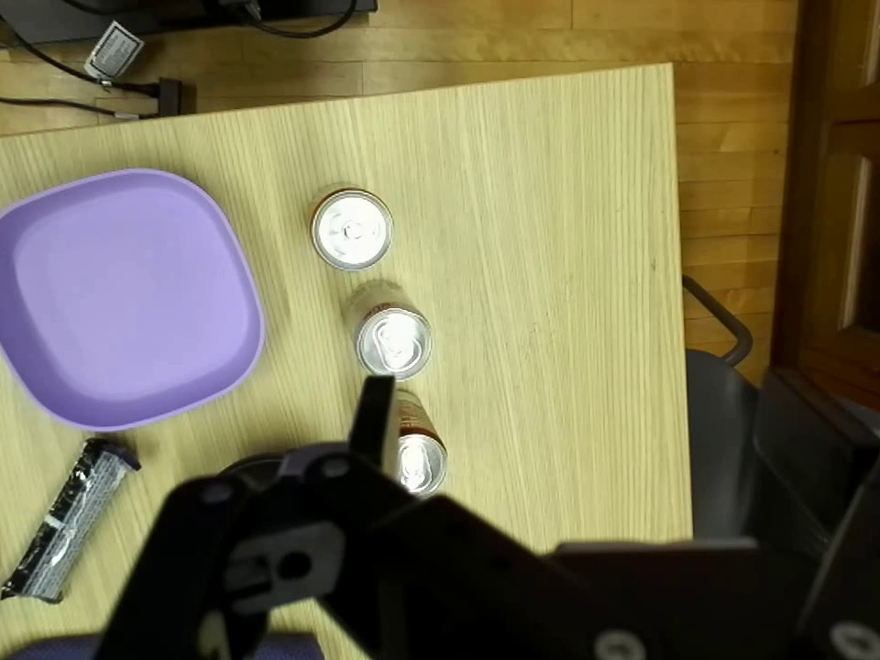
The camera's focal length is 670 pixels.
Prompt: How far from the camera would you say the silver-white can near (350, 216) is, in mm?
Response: 447 mm.

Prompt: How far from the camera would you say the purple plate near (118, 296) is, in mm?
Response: 519 mm.

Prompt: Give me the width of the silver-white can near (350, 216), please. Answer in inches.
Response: 2.1 in.

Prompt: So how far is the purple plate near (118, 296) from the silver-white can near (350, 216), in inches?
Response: 8.3 in.

